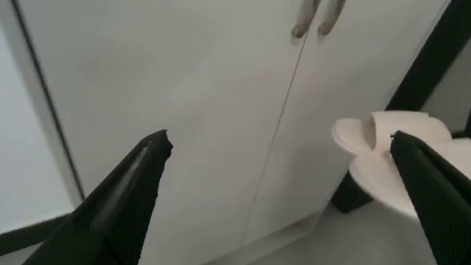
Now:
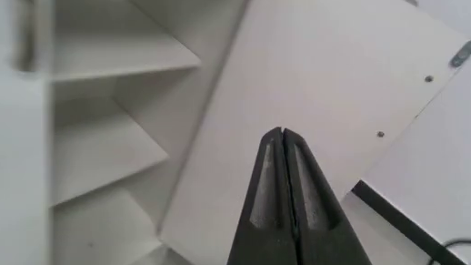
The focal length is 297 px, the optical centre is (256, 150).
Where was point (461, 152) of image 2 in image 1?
out of view
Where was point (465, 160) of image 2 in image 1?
out of view
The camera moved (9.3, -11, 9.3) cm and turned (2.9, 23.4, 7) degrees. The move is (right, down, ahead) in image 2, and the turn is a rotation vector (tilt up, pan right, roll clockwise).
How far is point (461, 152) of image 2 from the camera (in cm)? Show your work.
Match in image 1: out of view, so can't triangulate
Depth ≈ 99.8 cm
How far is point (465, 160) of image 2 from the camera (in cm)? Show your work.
Match in image 1: out of view, so can't triangulate
Depth ≈ 98.6 cm
